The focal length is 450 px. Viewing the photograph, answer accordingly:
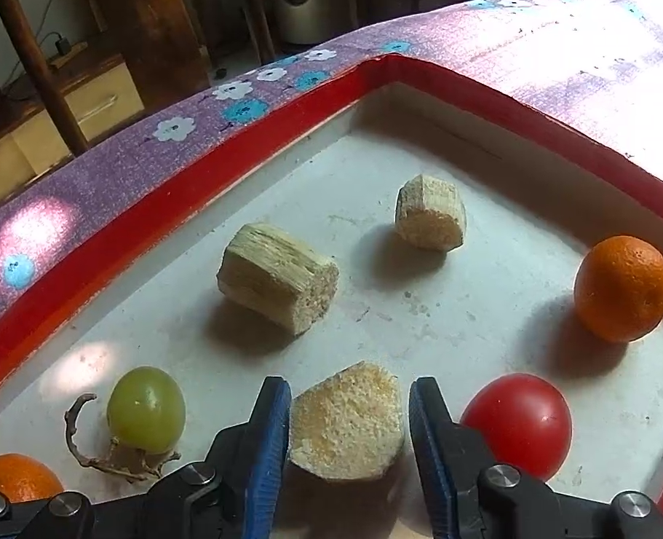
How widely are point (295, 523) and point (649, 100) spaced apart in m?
0.301

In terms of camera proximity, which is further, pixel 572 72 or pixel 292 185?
pixel 572 72

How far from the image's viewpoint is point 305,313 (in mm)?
146

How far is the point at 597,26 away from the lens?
27.5cm

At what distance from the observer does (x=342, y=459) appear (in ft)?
0.317

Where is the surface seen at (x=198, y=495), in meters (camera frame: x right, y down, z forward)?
(-0.024, 0.041, 0.071)

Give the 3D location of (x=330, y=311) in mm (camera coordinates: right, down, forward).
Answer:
(-1, 15, 157)

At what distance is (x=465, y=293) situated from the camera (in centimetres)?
15.5

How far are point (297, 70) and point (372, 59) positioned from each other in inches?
2.32

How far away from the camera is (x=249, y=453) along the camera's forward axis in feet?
0.283

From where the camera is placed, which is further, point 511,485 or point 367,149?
point 367,149

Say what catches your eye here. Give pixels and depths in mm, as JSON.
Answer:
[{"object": "wedge-shaped chunk", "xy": [349, 430], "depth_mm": 99}, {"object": "orange", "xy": [624, 288], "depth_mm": 117}, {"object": "green grape", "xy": [147, 408], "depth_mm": 119}]

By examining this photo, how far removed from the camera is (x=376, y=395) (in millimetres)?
104

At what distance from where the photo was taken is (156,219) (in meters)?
0.168

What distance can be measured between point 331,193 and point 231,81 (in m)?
0.117

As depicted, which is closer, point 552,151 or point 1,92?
point 552,151

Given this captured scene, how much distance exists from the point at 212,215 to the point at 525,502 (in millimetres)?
159

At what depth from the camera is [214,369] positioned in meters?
0.148
